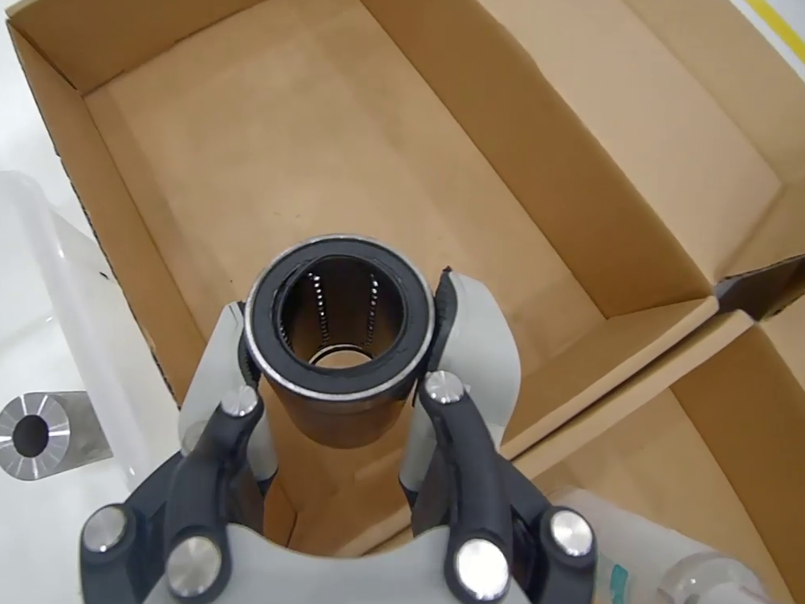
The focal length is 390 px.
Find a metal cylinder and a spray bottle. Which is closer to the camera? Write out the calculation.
Metal cylinder: at (34, 434), depth ≈ 16.7 cm
Spray bottle: at (698, 603), depth ≈ 9.6 cm
Compare the depths: 9.6 < 16.7
Answer: spray bottle
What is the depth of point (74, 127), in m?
0.208
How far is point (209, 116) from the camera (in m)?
0.247
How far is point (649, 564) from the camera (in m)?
0.115
